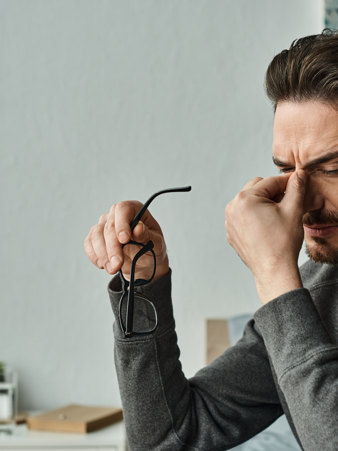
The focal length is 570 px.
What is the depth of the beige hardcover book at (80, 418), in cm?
188.4
